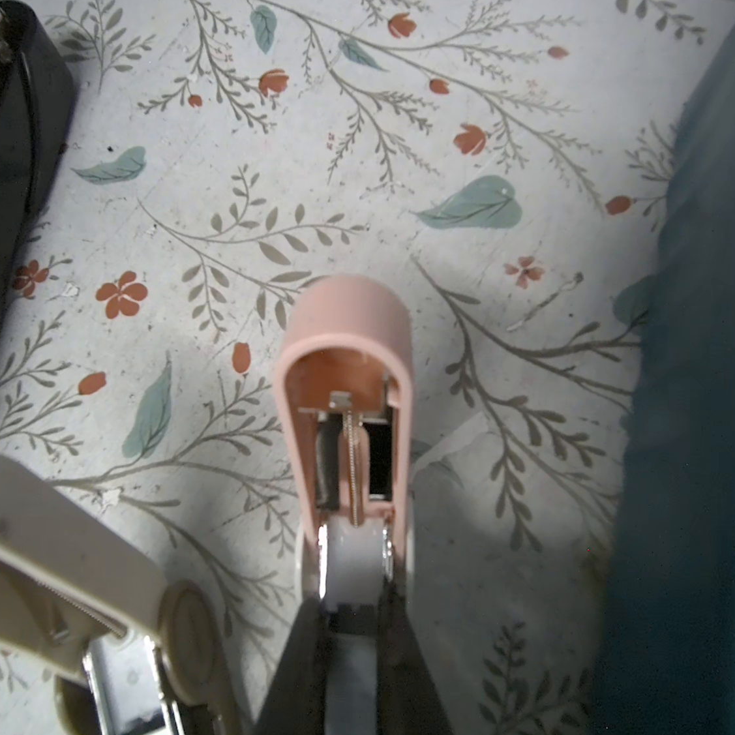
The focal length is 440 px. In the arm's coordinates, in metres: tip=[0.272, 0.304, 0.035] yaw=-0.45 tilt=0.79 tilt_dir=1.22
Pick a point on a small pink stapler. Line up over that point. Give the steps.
Small pink stapler: at (353, 714)
Where the gripper would land: (348, 624)
Error right in the picture ≈ 0.001 m
Error up in the picture ≈ -0.014 m
Picture right, in the arm's axes = (cos(yaw), sin(yaw)) = (cos(-0.45), sin(-0.45)) = (0.900, -0.435)
Picture up, in the arm's axes = (-sin(yaw), cos(yaw)) = (0.435, 0.900)
Move = error right × picture right + error up × picture up = 0.001 × (0.900, -0.435) + (-0.014) × (0.435, 0.900) = (-0.005, -0.013) m
Target = tip + move = (0.272, 0.304) + (-0.005, -0.013) = (0.267, 0.291) m
Length of the move = √((-0.005)² + (-0.013)²) = 0.014 m
Lined up before moving (within 0.02 m)? 0.014 < 0.02, so yes
